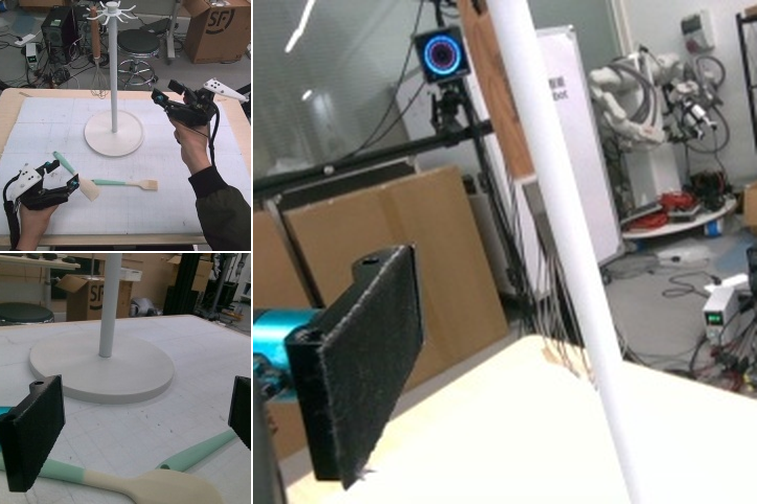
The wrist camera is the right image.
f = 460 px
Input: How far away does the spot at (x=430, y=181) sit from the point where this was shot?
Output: Maybe 216.2 centimeters.
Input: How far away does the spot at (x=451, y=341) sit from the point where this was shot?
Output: Maybe 224.6 centimeters.
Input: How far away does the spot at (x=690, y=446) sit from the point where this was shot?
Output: Maybe 42.7 centimeters.
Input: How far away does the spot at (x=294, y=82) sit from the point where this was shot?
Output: Maybe 272.2 centimeters.
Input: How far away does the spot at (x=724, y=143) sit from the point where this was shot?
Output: Maybe 328.9 centimeters.
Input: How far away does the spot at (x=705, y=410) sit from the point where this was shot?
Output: Maybe 46.9 centimeters.
